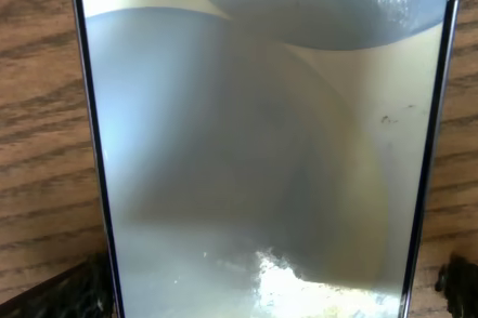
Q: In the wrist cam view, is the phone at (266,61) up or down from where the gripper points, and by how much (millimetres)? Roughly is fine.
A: Jog 56mm up.
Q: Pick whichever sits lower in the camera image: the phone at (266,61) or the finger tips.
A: The finger tips are lower in the camera image.
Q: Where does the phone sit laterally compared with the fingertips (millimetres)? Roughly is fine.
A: Maybe 3mm left.
